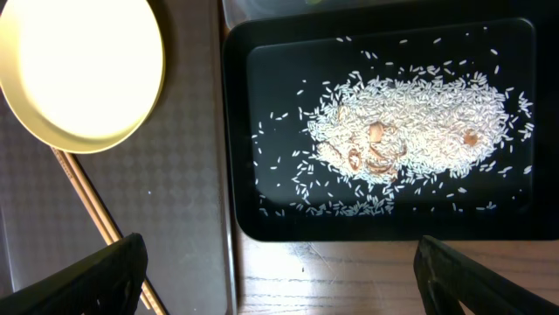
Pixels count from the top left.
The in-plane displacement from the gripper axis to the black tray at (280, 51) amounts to 0.2 centimetres to the right and 5.0 centimetres up.
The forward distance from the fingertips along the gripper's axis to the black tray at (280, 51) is 21.1 centimetres.
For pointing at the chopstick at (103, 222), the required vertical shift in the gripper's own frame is down.
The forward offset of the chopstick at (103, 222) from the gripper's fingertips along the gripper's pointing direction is 18.2 centimetres.
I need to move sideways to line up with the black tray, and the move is 0.2 centimetres to the right.
